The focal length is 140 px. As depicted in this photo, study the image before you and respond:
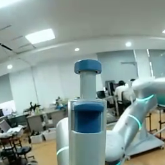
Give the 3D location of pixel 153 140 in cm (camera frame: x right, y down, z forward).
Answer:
(134.4, 103.2, 214.4)

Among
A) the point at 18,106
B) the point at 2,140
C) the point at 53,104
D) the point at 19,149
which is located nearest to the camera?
the point at 2,140

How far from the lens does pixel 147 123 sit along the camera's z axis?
334.9 centimetres

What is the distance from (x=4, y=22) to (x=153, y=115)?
4675mm

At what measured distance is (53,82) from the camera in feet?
17.274

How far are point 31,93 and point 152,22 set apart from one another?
190.25 inches

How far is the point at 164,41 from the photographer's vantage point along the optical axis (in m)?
4.355

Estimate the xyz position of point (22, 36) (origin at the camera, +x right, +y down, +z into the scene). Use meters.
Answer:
(-1.288, -1.065, 2.680)

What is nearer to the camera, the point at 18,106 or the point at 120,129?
the point at 120,129

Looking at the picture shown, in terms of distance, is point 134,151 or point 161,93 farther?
point 134,151

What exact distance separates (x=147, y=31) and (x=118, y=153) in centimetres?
411.3

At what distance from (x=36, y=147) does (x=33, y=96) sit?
8.135 feet

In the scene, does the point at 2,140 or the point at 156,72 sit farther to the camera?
the point at 156,72

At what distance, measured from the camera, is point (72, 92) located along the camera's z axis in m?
5.287

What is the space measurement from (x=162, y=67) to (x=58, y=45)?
4.762 metres

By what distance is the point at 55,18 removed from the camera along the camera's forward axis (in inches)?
92.18

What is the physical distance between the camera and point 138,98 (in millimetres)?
641

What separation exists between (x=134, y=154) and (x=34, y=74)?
459.9cm

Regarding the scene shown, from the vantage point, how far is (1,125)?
2.146 meters

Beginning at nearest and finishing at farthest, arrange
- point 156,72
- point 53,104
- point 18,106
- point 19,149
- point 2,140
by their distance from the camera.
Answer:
point 2,140
point 19,149
point 53,104
point 18,106
point 156,72

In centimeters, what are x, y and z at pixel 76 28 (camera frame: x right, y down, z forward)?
(-13.7, -129.2, 305.7)

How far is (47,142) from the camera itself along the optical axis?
334.1cm

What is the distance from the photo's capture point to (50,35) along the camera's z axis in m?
3.017
